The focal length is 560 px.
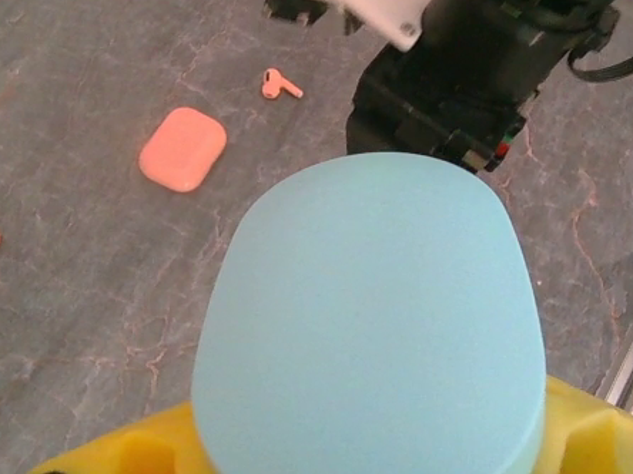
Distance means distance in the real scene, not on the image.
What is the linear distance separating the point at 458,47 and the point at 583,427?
0.167 metres

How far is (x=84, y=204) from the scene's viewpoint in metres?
0.378

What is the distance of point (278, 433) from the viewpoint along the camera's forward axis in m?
0.057

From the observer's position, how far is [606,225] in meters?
0.449

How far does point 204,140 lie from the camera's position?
15.38 inches

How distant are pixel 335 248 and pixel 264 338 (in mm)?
14

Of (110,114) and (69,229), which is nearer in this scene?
(69,229)

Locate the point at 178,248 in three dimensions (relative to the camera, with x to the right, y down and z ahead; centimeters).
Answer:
(-9.0, 0.7, 37.8)

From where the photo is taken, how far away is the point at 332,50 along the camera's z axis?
0.463m

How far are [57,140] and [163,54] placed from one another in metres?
0.103

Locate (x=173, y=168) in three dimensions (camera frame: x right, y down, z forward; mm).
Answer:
(-95, -46, 380)

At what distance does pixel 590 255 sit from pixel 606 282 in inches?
0.94

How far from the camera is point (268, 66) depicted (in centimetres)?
44.6

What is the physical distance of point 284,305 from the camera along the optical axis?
0.066 m

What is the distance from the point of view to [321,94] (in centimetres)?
44.4

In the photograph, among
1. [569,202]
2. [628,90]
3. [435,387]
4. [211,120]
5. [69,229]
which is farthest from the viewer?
[628,90]

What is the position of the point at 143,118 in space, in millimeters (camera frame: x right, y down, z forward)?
(-124, -86, 408)

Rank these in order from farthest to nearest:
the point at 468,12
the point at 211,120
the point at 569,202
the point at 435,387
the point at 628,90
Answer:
the point at 628,90, the point at 569,202, the point at 211,120, the point at 468,12, the point at 435,387

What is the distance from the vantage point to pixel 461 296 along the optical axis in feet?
0.210

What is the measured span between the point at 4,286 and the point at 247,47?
0.245m

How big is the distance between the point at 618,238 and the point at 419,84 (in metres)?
0.316

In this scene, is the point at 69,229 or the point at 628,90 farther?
the point at 628,90

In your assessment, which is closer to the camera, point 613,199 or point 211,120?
point 211,120
